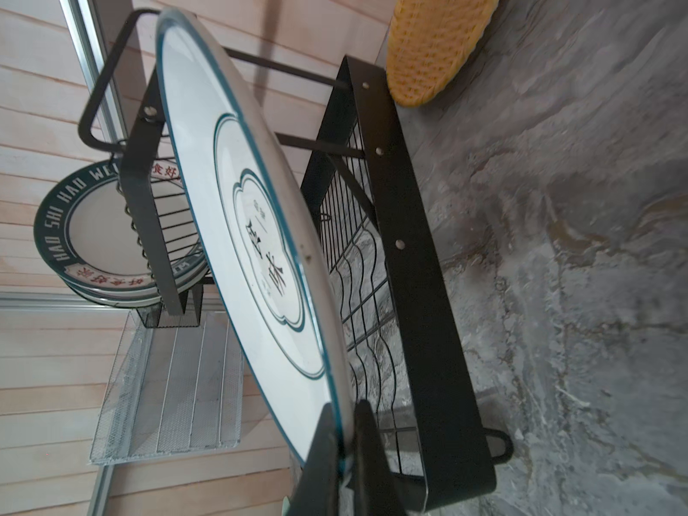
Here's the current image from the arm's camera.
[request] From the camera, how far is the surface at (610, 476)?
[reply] About 13.9 cm.
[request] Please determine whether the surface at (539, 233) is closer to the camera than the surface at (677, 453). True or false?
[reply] false
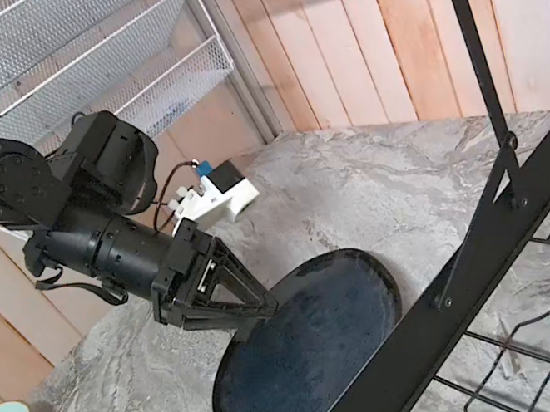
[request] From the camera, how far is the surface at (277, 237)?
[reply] About 64.5 cm.
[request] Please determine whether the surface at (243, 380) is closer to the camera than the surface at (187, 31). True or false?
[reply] true
